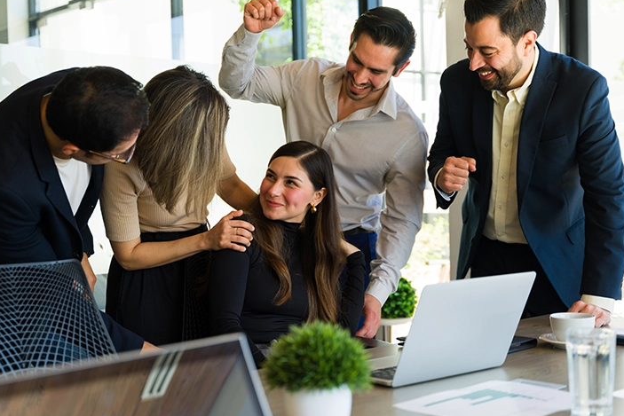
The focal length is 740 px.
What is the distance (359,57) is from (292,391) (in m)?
1.61

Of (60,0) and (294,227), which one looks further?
(60,0)

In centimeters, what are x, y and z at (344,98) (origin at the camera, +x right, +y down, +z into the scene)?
(12, -40, 270)

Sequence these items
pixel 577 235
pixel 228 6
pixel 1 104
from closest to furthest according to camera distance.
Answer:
pixel 1 104 → pixel 577 235 → pixel 228 6

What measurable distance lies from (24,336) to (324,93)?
1.46 metres

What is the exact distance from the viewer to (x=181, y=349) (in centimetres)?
82

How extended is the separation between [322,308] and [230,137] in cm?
172

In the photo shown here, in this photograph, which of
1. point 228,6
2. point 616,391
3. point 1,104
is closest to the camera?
point 616,391

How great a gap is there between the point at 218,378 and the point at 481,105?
174 centimetres

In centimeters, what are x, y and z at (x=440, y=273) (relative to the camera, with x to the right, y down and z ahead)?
(78, 40, 444)

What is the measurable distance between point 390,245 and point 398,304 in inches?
47.5

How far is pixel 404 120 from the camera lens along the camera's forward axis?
2.66m

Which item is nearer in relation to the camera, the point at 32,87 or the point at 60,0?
the point at 32,87

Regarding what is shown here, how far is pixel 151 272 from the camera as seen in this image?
2.23 meters

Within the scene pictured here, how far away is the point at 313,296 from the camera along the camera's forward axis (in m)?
2.31

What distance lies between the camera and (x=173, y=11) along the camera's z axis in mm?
3609

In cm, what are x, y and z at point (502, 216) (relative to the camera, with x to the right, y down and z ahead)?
(62, 3, 238)

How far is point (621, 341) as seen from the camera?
5.71 feet

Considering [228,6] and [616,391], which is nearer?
[616,391]

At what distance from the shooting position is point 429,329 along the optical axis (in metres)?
1.37

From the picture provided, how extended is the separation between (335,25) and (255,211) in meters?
2.17

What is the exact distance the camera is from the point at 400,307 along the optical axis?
3.74 meters

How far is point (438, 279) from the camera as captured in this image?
14.6 ft
